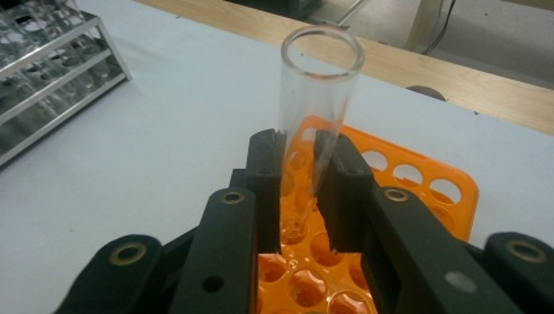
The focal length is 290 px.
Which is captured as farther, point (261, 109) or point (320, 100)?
point (261, 109)

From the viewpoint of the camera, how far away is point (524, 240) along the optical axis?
0.062m

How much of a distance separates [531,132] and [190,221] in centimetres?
30.5

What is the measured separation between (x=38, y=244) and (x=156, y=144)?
0.377 ft

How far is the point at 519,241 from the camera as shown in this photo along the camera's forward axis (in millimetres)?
61

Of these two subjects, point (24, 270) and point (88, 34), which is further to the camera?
point (88, 34)

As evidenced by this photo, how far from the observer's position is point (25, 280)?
7.72 inches

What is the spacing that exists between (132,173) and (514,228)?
0.991 feet

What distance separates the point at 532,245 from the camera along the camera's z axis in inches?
2.38

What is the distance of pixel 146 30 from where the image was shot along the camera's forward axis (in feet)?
1.293

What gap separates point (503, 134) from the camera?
0.829ft

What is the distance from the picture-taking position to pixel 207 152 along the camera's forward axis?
0.258m

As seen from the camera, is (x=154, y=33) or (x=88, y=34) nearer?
(x=88, y=34)

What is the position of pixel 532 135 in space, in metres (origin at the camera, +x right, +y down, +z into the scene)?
(0.227, -0.019, 0.250)

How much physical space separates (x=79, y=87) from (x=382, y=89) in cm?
31.1

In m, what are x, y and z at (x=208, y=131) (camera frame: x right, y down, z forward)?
(-0.065, -0.024, 0.273)

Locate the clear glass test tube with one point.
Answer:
(318,98)

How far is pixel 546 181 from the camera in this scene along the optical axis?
22.2cm
